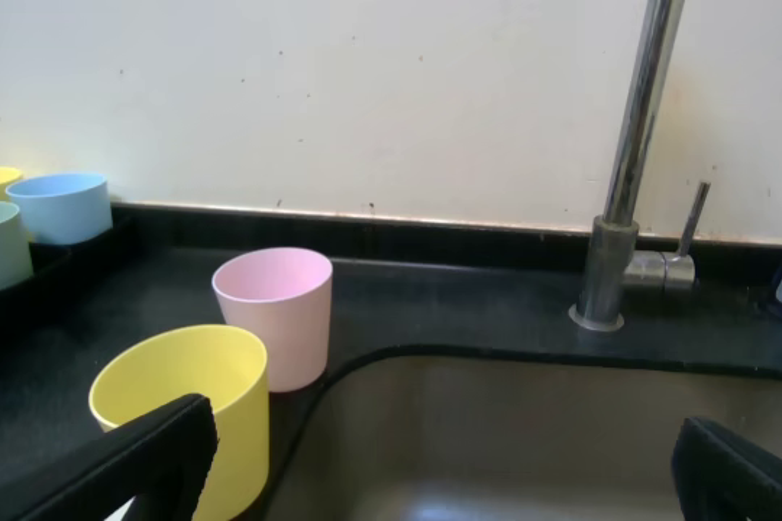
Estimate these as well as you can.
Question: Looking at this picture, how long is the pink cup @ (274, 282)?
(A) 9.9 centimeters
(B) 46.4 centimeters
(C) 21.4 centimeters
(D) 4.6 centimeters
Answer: A

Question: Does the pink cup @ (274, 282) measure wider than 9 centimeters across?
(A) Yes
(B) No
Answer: B

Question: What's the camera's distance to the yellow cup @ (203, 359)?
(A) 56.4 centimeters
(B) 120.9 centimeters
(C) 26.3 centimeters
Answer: C

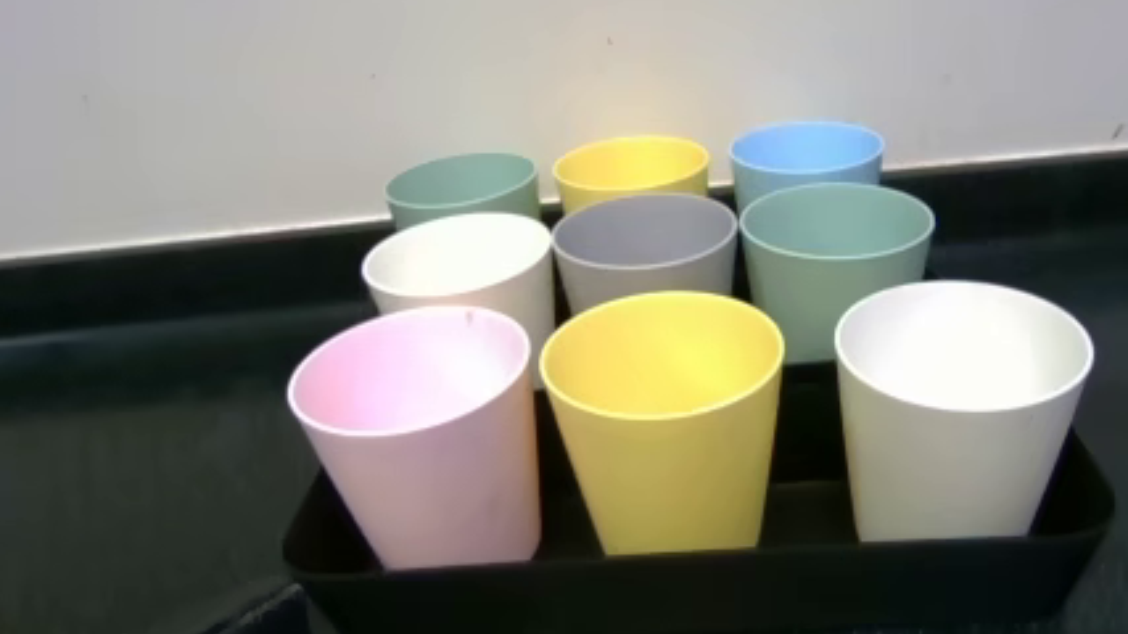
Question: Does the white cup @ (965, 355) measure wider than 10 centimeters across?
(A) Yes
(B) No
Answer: B

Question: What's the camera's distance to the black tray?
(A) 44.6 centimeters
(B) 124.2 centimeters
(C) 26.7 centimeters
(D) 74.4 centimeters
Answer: C

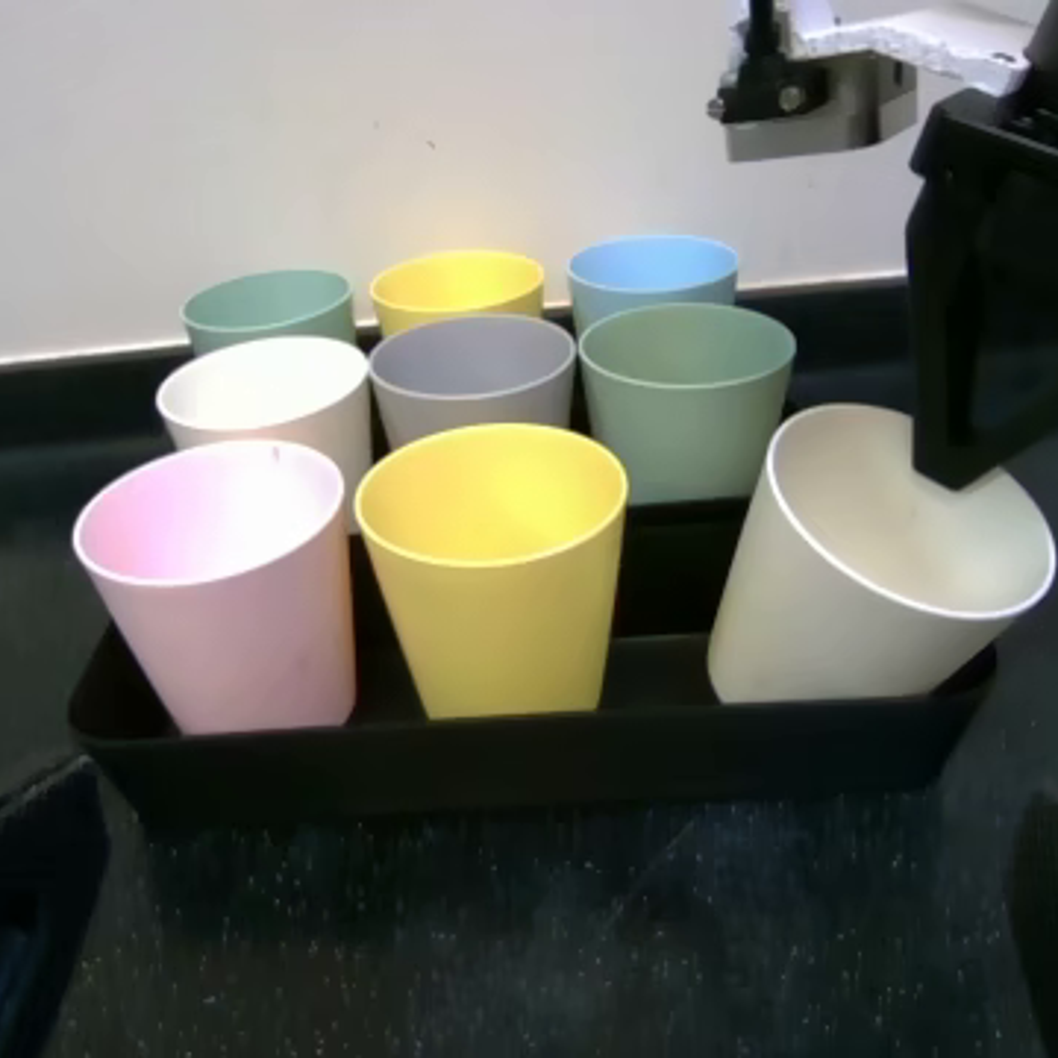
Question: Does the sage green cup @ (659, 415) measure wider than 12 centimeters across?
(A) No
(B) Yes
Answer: A

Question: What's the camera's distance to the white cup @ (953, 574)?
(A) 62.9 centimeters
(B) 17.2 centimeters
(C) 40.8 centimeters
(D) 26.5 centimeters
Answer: D

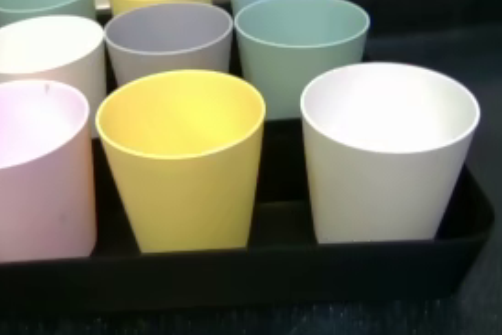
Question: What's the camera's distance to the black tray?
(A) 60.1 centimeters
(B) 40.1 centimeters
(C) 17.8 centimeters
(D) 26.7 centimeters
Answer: D

